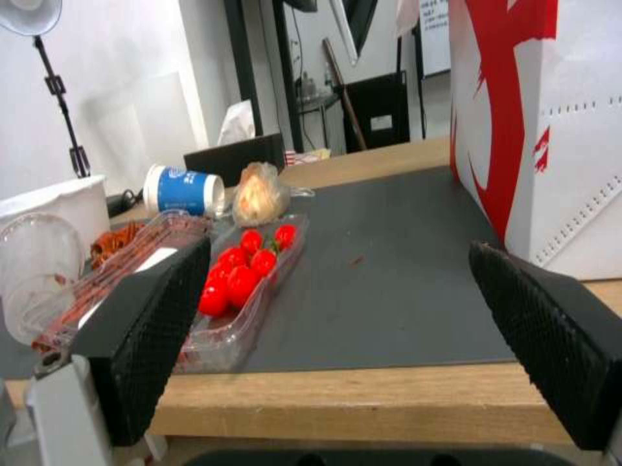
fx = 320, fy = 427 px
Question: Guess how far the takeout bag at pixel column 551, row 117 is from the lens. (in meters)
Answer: Estimated at 0.204 meters.

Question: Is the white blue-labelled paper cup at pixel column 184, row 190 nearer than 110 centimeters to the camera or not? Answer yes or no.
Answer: Yes.

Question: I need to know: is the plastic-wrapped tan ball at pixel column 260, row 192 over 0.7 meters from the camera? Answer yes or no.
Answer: No.

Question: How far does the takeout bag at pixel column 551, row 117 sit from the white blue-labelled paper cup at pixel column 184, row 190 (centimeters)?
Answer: About 50.8 centimeters.

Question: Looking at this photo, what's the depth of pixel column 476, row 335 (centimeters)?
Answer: 20.8 centimeters, roughly.

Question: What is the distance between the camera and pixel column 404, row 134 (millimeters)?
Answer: 2647 millimeters from the camera.

